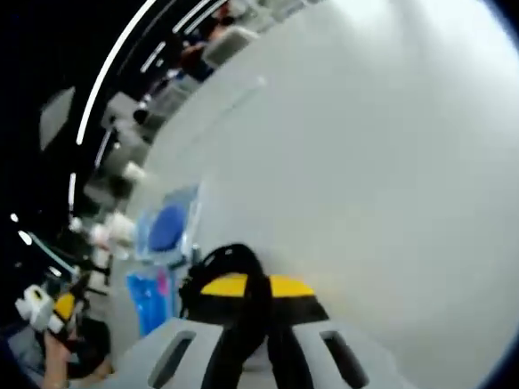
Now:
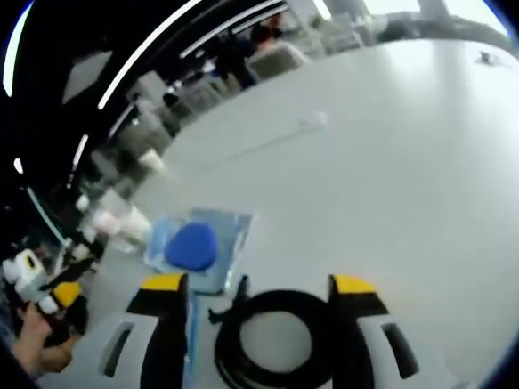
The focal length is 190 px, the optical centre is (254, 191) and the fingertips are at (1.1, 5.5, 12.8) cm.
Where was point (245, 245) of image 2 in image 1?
[197, 210]
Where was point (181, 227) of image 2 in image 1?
[157, 216]
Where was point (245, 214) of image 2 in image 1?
[196, 185]
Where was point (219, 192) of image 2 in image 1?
[184, 176]
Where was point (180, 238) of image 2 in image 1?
[157, 225]
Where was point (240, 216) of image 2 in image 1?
[193, 188]
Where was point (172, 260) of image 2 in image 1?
[154, 246]
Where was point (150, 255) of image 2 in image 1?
[138, 251]
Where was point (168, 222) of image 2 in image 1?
[148, 217]
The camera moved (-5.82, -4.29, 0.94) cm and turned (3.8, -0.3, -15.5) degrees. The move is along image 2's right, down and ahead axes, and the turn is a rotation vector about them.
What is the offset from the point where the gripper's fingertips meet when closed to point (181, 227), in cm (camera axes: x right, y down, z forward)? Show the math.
In image 1: (157, 216)
Lens distortion: too large to triangulate
Depth ~ 29.8 cm
Right of the camera ~ -12.4 cm
Down from the camera ~ 6.1 cm
From the fingertips = (right, down, depth) - fingertips = (-12.4, 6.1, 29.8) - (1.1, 5.5, 12.8) = (-13.5, 0.6, 17.0) cm
Would the fingertips close on that exact spot? no
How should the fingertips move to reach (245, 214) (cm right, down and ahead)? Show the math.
In image 1: (196, 185)
Lens distortion: small
Corrected for the turn = (196, 185) rotated by (-3.8, 0.3, 15.5) degrees = (199, 182)
Shift in x = 199 - 245 = -46 px
Pixels from centre = 199 - 254 = -55 px
Depth = (focal length * move right - pixels from centre * move ahead) / shift = (190 * (-5.82) - (-55) * 0.94) / (-46) = (-1105.8 - (-51.7)) / (-46) = -1054.1 / (-46) = 22.9 cm
Right of the camera ~ -1.2 cm
Down from the camera ~ 2.9 cm
From the fingertips = (right, down, depth) - fingertips = (-1.2, 2.9, 22.9) - (1.1, 5.5, 12.8) = (-2.3, -2.6, 10.1) cm
Would the fingertips close on that exact spot? no
